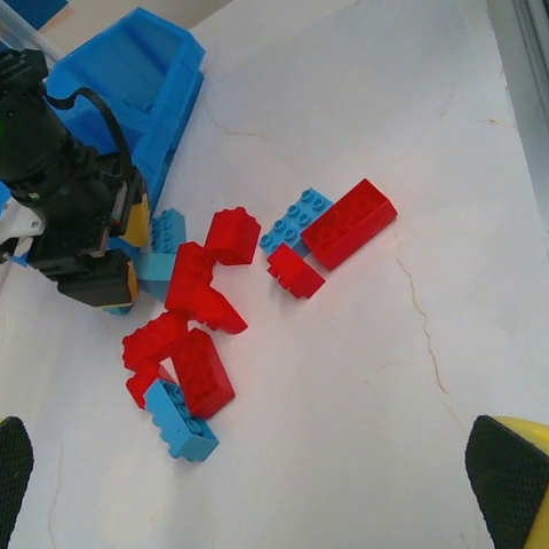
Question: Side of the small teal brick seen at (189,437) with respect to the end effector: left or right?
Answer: Left.

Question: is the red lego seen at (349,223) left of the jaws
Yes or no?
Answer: No.

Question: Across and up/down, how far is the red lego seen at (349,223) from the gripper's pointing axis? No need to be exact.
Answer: 8 cm right and 4 cm down.

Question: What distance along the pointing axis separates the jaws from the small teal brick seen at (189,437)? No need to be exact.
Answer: 16 cm.

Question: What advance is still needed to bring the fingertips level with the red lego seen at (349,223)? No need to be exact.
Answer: 24 cm.

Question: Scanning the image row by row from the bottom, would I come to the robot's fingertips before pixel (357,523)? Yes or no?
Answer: No.

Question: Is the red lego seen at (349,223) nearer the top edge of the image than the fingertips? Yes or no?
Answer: Yes.

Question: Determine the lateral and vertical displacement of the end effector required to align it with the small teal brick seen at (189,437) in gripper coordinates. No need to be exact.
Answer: 4 cm left and 16 cm down.

